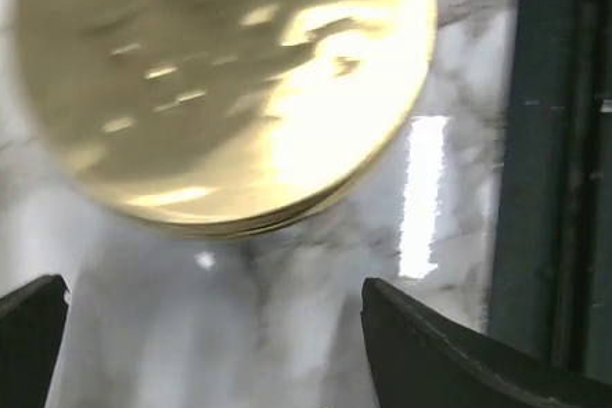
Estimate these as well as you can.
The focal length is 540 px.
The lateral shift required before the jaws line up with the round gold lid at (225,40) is 0.5 centimeters right.
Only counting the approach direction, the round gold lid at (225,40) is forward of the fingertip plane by 1.4 centimeters.
